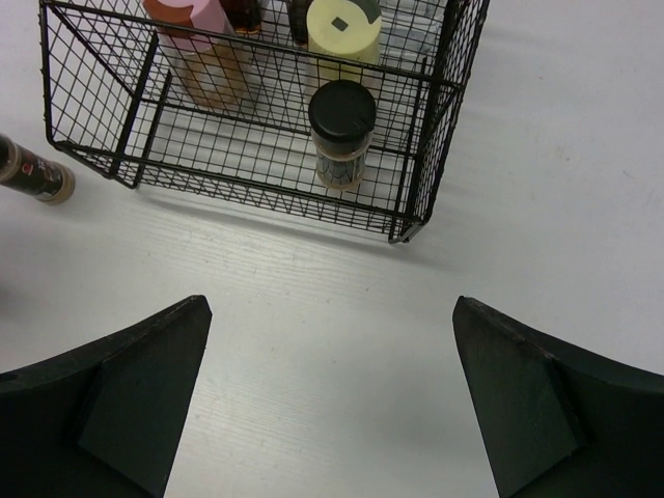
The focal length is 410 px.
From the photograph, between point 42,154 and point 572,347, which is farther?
point 42,154

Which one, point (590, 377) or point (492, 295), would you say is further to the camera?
point (492, 295)

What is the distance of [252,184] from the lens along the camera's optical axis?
0.860 ft

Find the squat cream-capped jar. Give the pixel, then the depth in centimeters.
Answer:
(344, 32), 24.8 centimeters

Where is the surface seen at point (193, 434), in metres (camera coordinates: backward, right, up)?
(-0.347, -0.116, -0.160)

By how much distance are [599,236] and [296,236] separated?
10.89 inches

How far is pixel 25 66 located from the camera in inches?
15.74

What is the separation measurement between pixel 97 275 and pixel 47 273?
0.047 m

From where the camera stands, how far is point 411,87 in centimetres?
38.3

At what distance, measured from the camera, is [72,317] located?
36.3cm

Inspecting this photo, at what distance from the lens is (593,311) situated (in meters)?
0.359

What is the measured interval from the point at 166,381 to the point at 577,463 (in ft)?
0.323

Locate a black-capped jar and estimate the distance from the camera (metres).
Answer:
(341, 130), 0.241 metres

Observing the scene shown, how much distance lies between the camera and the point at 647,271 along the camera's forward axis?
36.4 centimetres

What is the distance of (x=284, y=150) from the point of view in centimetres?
38.1

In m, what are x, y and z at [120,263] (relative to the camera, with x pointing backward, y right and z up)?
(-0.370, -0.189, -0.014)

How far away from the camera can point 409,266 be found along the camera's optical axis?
1.206 ft

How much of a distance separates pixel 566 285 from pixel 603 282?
0.109 ft

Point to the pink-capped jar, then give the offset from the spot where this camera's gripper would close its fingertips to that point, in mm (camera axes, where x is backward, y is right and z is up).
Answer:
(197, 47), offset (-124, -88, 155)

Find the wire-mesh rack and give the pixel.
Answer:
[258,156]
